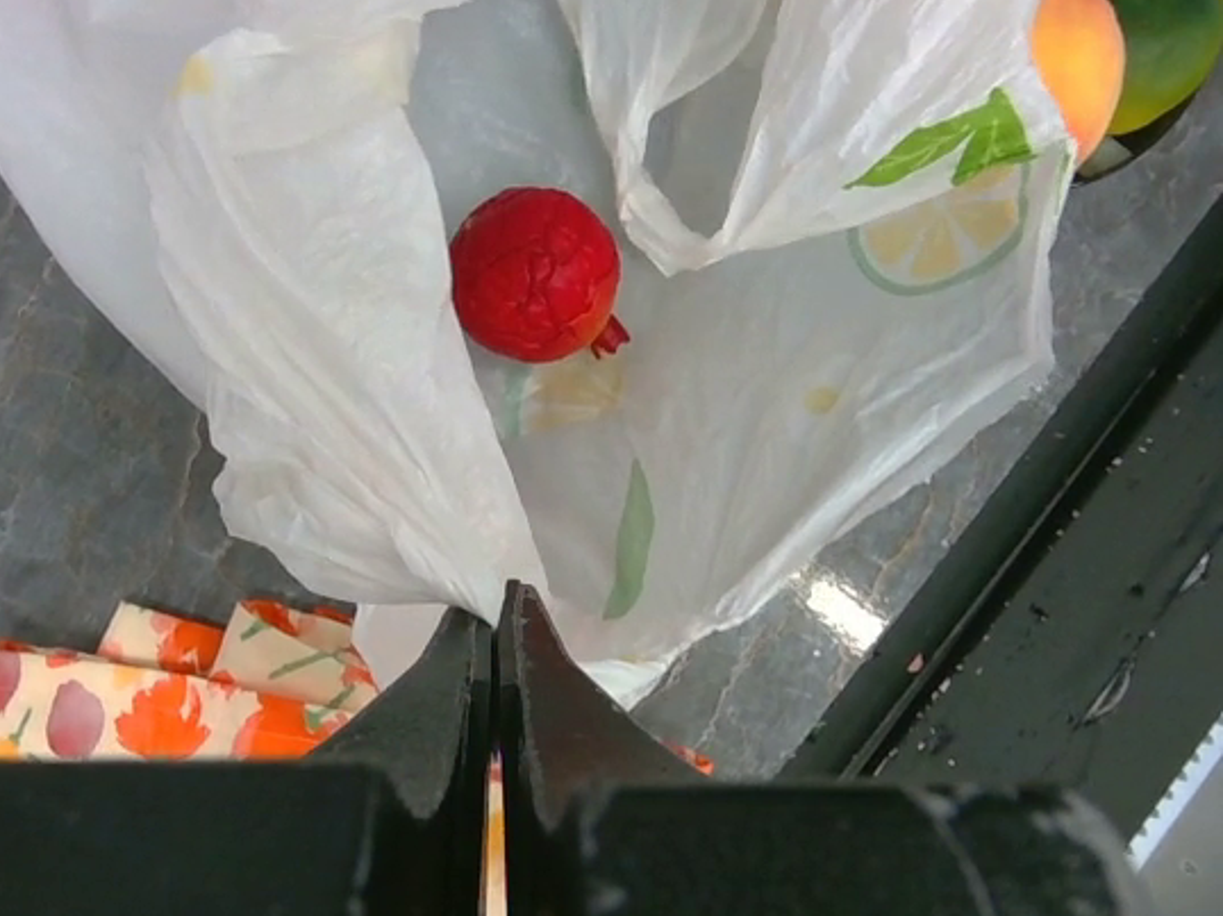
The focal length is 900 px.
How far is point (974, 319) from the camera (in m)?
0.271
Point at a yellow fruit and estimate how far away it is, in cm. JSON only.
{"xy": [1078, 48], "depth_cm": 30.7}
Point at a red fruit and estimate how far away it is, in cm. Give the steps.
Position in the image: (533, 253)
Endpoints: (526, 187), (545, 359)
Apparent size = sqrt((545 - 526)^2 + (359 - 187)^2) = 173 px
Actual size ≈ 6.3 cm
Distance = focal length * actual size / apparent size = 900 * 6.3 / 173 = 32.8 cm
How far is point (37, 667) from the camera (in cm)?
32.0
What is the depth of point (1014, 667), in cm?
39.7
